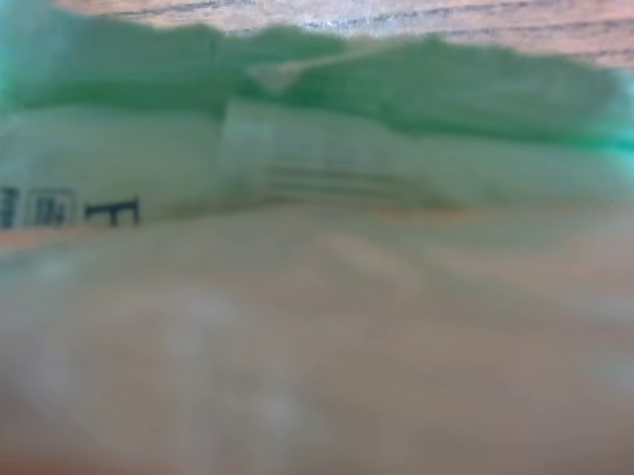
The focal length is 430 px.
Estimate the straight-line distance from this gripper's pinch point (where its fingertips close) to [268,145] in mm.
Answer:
77

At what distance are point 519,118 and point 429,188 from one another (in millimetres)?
34

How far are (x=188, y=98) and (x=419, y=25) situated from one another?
0.242 ft

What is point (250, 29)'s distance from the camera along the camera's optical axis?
127 mm

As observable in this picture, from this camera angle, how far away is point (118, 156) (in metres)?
0.132

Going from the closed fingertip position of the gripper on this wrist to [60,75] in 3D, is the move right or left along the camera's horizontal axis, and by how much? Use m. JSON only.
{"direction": "left", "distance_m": 0.070}

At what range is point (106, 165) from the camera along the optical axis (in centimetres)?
13.2

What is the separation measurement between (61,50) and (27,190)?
4.5 centimetres

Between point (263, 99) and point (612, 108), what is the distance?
109 millimetres

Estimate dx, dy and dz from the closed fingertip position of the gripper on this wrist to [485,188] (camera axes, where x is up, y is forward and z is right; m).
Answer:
(0.050, 0.052, 0.065)

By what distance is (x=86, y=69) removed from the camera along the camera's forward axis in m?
0.126

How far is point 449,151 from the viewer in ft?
0.473

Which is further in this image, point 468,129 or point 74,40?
point 468,129

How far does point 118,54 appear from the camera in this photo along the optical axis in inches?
4.93

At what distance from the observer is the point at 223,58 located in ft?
0.423

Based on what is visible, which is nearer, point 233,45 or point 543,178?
point 233,45

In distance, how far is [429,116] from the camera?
13.9 cm

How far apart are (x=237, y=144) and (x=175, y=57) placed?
0.032 m

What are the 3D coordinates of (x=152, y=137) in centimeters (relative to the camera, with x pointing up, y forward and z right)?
(3.2, 13.4, -5.3)

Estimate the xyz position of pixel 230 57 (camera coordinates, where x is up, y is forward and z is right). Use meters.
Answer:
(0.055, 0.129, -0.027)

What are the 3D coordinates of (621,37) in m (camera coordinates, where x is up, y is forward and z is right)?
(0.060, 0.137, 0.091)

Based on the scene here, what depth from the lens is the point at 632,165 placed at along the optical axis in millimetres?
147

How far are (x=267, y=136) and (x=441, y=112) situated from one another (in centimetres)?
5.6
